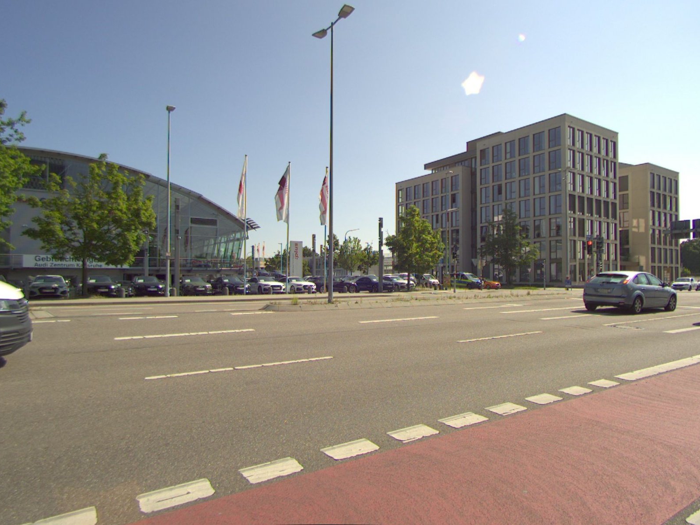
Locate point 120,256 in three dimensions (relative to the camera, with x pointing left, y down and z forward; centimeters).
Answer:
(1289, -35, 2362)

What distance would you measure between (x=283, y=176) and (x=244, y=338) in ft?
72.8

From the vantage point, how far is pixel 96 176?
73.1 feet

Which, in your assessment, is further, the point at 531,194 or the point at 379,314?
the point at 531,194

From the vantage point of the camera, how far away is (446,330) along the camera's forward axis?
10152 millimetres

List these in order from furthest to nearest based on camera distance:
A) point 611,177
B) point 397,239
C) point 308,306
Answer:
point 611,177
point 397,239
point 308,306

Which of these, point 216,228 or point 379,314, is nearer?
point 379,314

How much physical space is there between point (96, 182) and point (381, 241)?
20841 millimetres

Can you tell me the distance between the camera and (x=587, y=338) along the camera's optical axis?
369 inches

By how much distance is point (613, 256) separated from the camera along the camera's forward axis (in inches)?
3127

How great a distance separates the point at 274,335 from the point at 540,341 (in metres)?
5.50

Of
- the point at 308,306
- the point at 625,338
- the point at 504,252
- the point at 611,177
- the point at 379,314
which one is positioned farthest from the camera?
the point at 611,177

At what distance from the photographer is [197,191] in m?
42.7

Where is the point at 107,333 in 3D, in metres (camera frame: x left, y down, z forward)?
(5.10, 1.42, 8.80)

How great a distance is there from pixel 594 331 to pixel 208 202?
133 ft

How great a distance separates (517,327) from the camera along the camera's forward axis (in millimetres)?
10996

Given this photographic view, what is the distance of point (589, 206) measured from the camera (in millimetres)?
74875

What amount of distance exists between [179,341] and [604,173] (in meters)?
86.6

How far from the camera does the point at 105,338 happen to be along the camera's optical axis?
8.11m

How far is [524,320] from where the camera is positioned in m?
12.4

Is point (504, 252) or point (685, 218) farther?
point (504, 252)

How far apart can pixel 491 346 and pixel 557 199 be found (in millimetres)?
70231

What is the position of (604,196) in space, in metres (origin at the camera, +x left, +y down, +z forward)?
(-44.41, -11.15, 77.79)
